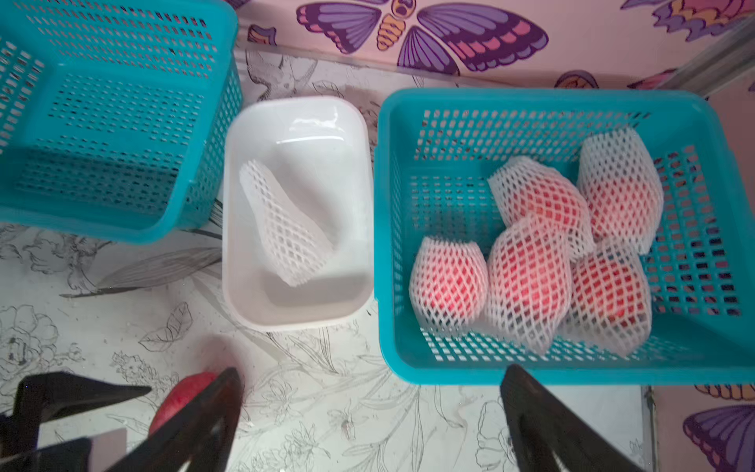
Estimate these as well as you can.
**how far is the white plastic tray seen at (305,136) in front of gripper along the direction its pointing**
31.5 centimeters

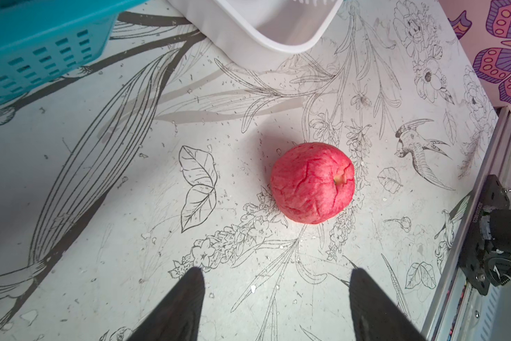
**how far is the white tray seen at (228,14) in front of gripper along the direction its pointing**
13.2 centimeters

